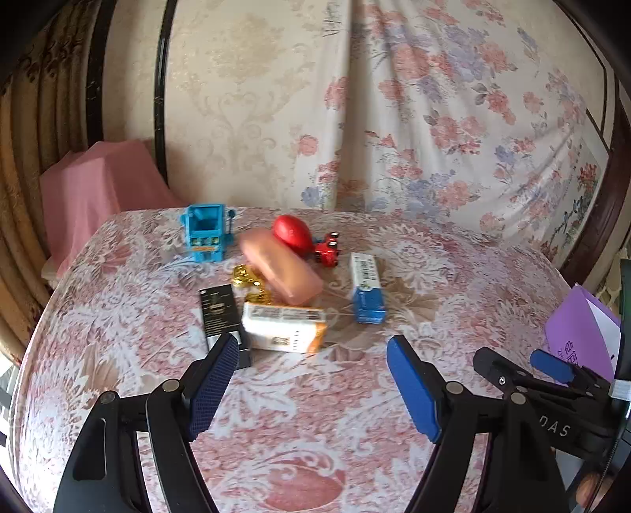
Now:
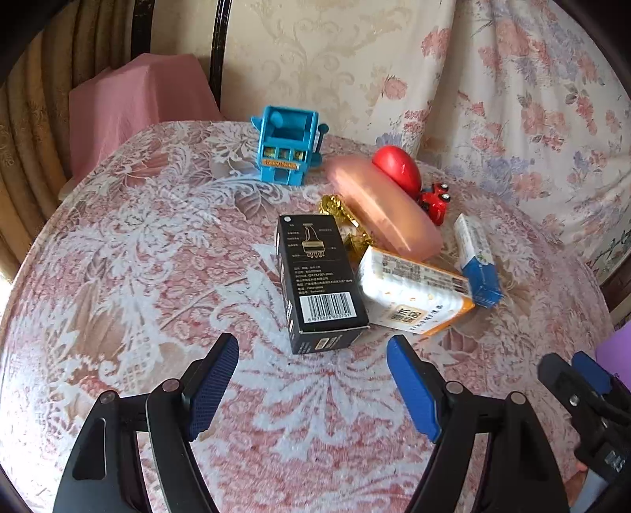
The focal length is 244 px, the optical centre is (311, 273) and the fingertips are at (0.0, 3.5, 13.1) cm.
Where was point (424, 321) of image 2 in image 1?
[296, 342]
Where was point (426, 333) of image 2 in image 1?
[309, 351]
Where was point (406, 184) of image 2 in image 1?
[296, 244]
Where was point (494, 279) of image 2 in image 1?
[377, 300]
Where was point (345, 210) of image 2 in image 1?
[248, 276]
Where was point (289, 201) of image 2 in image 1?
[214, 274]
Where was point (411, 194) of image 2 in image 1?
[300, 251]
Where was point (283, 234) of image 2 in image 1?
[201, 302]
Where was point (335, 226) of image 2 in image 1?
[232, 292]
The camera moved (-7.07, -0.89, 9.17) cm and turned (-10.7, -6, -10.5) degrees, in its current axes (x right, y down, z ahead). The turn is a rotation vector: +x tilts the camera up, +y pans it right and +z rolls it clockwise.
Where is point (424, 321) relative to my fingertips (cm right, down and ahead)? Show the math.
In image 1: (296, 342)
Lens distortion: too large to triangulate
Depth by eye ≈ 14.2 cm
Right of the camera ≈ 7.3 cm
Down from the camera ≈ 3.1 cm
From the fingertips = (right, down, depth) − fingertips = (7.3, 3.1, 14.2) − (0.0, 3.5, 13.1) = (7.3, -0.4, 1.1) cm
Between the fingers? no
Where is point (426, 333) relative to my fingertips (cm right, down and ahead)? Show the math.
In image 1: (309, 351)
Lens distortion: too large to triangulate
Depth by eye ≈ 15.7 cm
Right of the camera ≈ 8.3 cm
Down from the camera ≈ 4.3 cm
From the fingertips = (right, down, depth) − fingertips = (8.3, 4.3, 15.7) − (0.0, 3.5, 13.1) = (8.3, 0.8, 2.6) cm
Between the fingers? no
